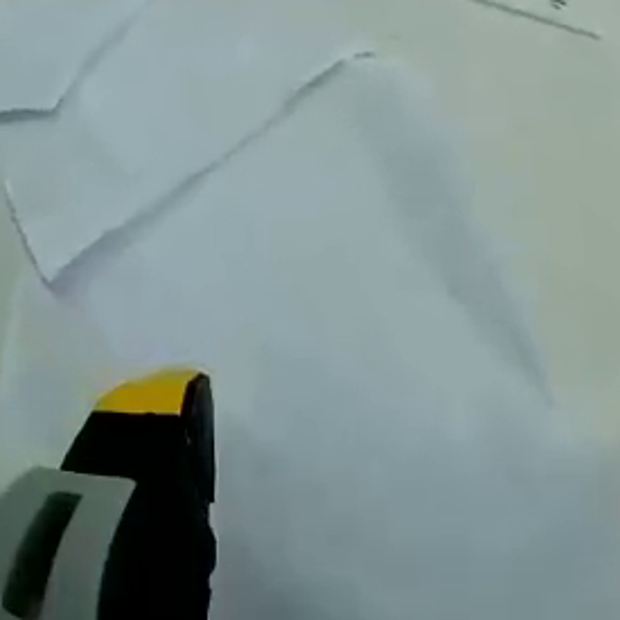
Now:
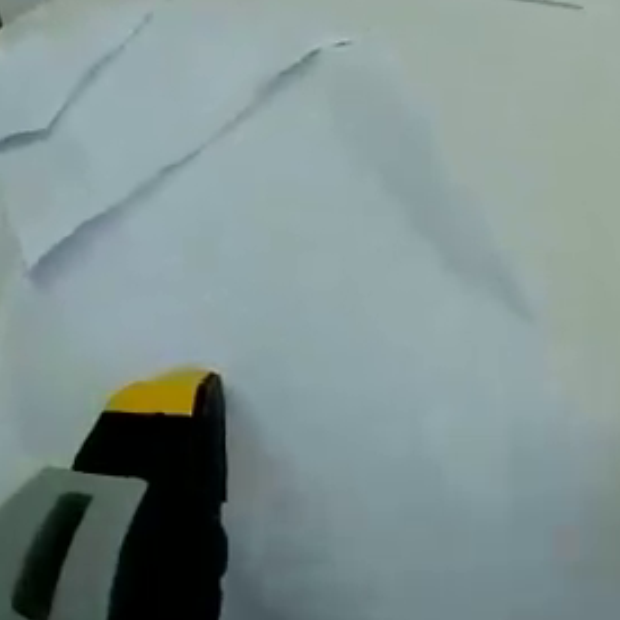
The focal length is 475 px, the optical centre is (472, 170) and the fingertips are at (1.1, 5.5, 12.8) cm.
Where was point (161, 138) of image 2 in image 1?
[180, 142]
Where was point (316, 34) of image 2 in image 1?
[339, 42]
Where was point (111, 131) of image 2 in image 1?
[125, 124]
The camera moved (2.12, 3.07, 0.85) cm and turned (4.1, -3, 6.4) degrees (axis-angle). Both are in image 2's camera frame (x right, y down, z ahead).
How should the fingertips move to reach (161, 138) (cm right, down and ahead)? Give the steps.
In image 1: (180, 142)
Lens distortion: too large to triangulate
Depth by eye ≈ 19.2 cm
Right of the camera ≈ -14.9 cm
Down from the camera ≈ -1.5 cm
From the fingertips = (right, down, depth) - fingertips = (-14.9, -1.5, 19.2) - (1.1, 5.5, 12.8) = (-16.0, -7.0, 6.4) cm
Would the fingertips close on that exact spot? no
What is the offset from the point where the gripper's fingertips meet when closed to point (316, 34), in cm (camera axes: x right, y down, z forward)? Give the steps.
In image 1: (339, 42)
Lens distortion: noticeable, but triangulation still works here
With the camera's turn undone = (339, 42) rotated by (-4.1, 3, -6.4) degrees = (356, 93)
Disparity in y = 93 - 34 = 59 px
Pixels from centre = 93 - 170 = -77 px
Depth = (focal length * move down - pixels from centre * move ahead) / disparity = (475 * 3.07 - (-77) * 0.85) / 59 = (1458.25 - (-65.45)) / 59 = 1523.7 / 59 = 25.8 cm
Right of the camera ≈ -9.1 cm
Down from the camera ≈ -7.9 cm
From the fingertips = (right, down, depth) - fingertips = (-9.1, -7.9, 25.8) - (1.1, 5.5, 12.8) = (-10.2, -13.4, 13.0) cm
Would the fingertips close on that exact spot? no
